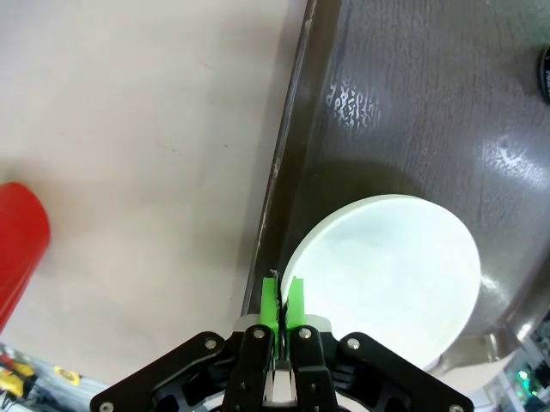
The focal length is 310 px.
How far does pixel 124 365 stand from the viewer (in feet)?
0.828

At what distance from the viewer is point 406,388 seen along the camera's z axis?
7.6 cm

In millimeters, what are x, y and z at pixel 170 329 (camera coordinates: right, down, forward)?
(-84, 93, 228)

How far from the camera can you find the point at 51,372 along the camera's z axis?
1.643 ft

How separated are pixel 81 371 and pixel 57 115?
26.9 centimetres

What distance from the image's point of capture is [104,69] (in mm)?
143

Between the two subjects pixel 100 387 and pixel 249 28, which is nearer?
pixel 249 28

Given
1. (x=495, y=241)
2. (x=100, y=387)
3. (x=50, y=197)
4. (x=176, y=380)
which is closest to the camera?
(x=176, y=380)

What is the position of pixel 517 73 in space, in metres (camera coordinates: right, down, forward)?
(0.153, -0.088, 0.140)

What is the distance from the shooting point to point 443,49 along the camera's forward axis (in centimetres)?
13.8

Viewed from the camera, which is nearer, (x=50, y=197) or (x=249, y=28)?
(x=249, y=28)

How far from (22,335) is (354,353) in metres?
0.346

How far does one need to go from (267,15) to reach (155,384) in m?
0.164

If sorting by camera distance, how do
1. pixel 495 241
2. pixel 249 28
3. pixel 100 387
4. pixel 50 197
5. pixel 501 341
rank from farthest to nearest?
pixel 100 387 → pixel 501 341 → pixel 495 241 → pixel 50 197 → pixel 249 28

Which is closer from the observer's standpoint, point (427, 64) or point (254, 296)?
point (427, 64)

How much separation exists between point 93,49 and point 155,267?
145 millimetres

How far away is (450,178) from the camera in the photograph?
0.173 m

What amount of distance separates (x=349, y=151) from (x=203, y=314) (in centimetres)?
15.5

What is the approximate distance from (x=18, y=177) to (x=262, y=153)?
174 millimetres

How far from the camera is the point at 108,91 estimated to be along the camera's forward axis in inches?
5.83

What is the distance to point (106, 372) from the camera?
259 mm

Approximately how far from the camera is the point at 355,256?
0.168m

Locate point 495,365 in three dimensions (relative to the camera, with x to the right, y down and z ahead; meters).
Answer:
(0.276, 0.192, 0.289)
